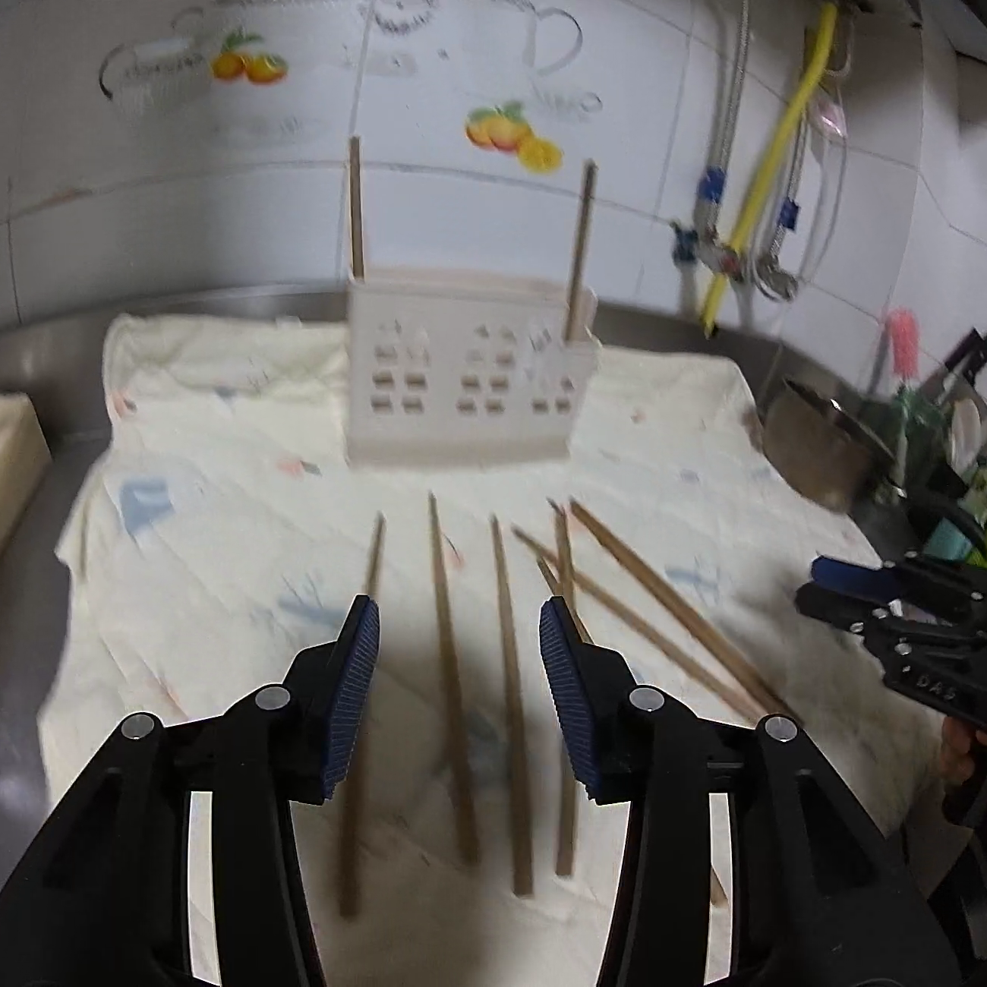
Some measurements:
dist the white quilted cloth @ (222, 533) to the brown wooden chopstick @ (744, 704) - 34.2 centimeters
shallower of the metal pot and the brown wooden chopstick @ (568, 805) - The brown wooden chopstick
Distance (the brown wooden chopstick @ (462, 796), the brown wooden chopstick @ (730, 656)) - 18.9 centimeters
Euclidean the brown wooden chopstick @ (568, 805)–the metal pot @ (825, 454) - 44.3 centimeters
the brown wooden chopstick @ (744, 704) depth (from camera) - 22.0 centimeters
